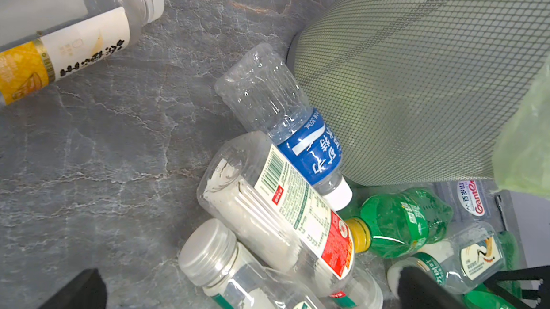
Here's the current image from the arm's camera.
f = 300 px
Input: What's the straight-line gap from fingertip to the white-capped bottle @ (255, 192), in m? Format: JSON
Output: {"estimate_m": 0.105}
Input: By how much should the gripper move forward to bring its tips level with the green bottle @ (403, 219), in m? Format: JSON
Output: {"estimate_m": 0.167}
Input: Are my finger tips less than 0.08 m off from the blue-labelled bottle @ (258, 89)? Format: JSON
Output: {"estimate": false}
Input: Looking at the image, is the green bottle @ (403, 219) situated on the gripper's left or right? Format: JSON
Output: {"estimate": "right"}
